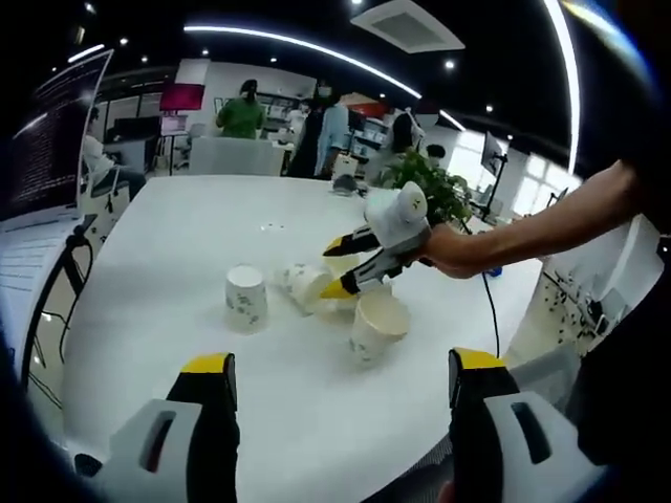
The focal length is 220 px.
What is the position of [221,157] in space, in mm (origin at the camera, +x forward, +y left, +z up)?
(899, 585, 461)

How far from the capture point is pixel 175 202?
57.9 cm

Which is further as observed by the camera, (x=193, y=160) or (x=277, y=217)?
(x=193, y=160)

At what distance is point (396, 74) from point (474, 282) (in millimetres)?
4472

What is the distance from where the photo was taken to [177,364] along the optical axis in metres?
0.204

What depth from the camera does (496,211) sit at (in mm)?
3586

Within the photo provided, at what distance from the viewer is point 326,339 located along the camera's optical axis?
325 mm

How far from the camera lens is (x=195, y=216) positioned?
53.7 centimetres

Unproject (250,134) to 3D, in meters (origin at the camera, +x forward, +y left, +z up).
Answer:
(1.884, 0.927, 1.190)

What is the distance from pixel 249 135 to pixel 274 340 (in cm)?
222.4

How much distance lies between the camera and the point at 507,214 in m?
3.921

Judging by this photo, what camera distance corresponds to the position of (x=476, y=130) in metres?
4.043

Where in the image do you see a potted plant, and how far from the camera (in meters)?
[430, 189], 0.779 meters

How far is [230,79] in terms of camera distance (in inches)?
111.33

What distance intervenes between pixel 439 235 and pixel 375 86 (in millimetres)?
5296

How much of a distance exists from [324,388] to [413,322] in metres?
0.229

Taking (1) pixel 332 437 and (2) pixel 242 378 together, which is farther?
(2) pixel 242 378

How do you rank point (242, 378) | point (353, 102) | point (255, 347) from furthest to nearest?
1. point (353, 102)
2. point (255, 347)
3. point (242, 378)

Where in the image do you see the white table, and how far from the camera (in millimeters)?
(157, 253), 361 millimeters
